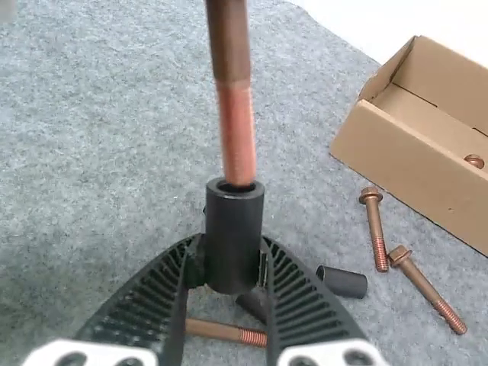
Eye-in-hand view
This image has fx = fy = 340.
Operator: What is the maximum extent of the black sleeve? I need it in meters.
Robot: Somewhere around 0.039m.
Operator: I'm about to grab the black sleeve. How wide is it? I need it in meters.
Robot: It measures about 0.020m.
